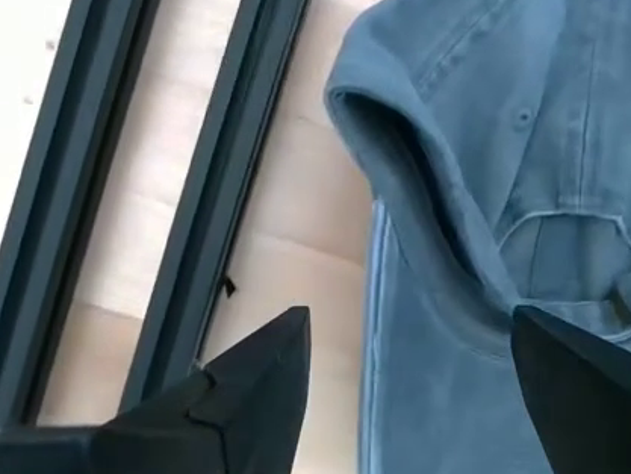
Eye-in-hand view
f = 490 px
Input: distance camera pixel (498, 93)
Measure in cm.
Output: 17.1 cm
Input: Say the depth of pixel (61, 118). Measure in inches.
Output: 7.2 in
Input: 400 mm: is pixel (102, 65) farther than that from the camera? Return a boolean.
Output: false
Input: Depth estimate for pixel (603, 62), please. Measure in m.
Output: 0.167 m
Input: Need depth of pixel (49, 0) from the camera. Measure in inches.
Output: 7.6 in
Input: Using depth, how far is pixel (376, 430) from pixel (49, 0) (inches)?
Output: 7.6 in
